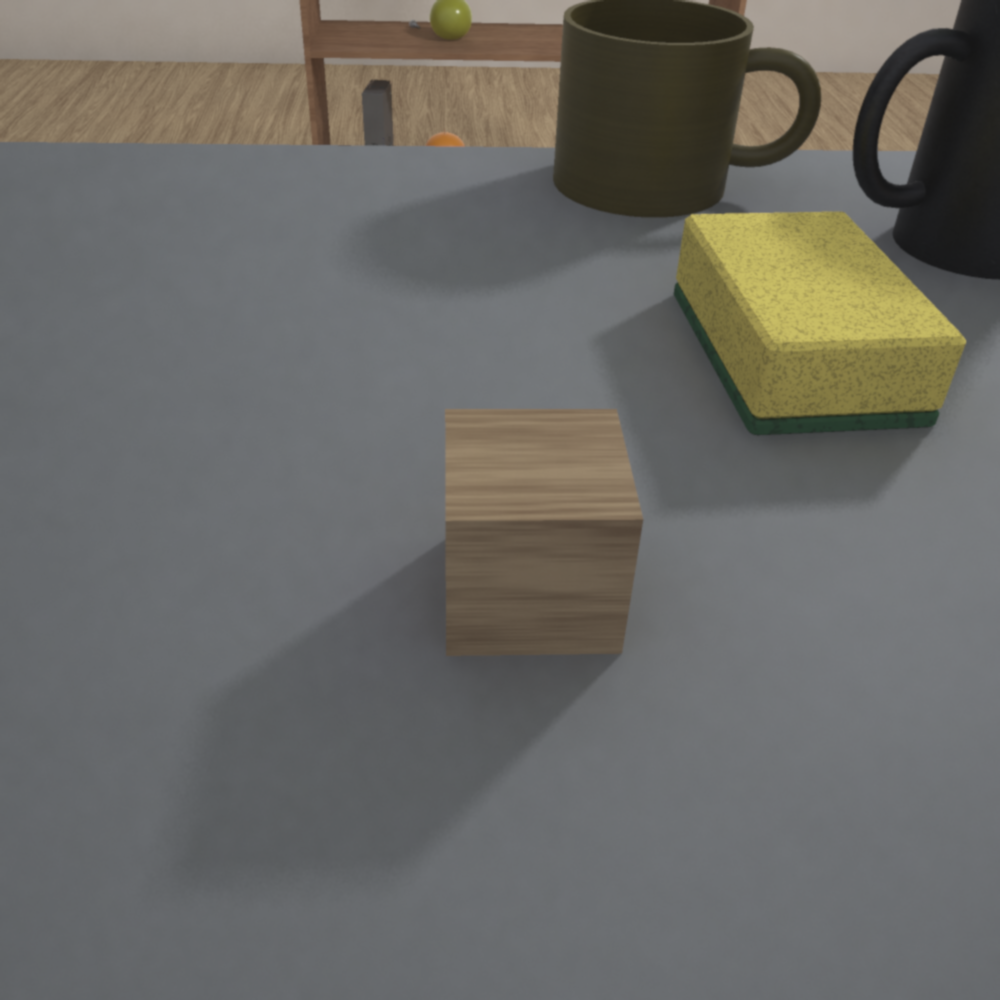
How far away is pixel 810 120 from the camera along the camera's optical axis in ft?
1.503

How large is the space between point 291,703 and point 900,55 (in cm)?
33.9

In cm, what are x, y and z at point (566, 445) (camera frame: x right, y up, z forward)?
(1.6, 1.3, 24.3)

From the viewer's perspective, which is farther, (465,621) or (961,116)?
(961,116)

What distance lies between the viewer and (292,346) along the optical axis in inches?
14.26

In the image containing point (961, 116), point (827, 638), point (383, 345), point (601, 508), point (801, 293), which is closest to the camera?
point (601, 508)

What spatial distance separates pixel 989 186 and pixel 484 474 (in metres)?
0.290

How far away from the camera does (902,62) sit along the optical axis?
1.266 feet

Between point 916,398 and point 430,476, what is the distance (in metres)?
0.162

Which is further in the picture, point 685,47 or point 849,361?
point 685,47

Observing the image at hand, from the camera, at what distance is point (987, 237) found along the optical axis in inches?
16.24

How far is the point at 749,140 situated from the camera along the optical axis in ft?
9.465

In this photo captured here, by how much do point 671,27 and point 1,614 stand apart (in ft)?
1.343

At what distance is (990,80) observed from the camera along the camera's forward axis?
383 millimetres

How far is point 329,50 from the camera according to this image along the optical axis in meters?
1.736

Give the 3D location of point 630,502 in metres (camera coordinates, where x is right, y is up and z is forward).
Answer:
(0.030, -0.001, 0.226)

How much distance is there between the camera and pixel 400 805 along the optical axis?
21.4cm
